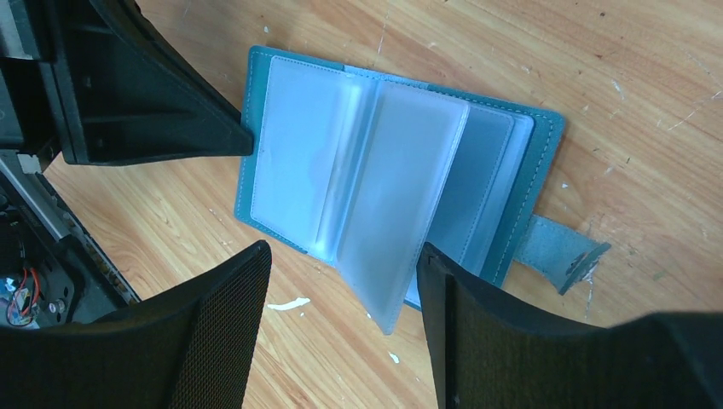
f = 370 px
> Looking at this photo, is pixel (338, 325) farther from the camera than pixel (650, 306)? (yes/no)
yes
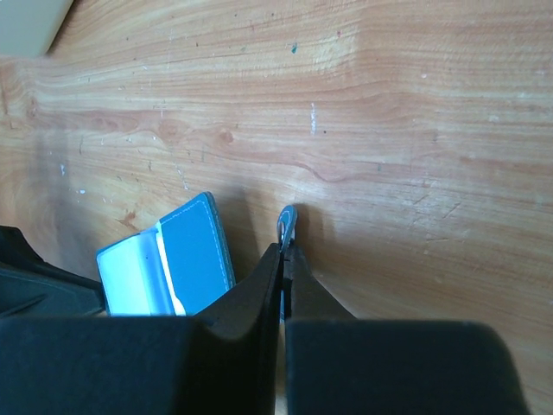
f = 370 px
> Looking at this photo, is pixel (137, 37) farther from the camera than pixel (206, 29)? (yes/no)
yes
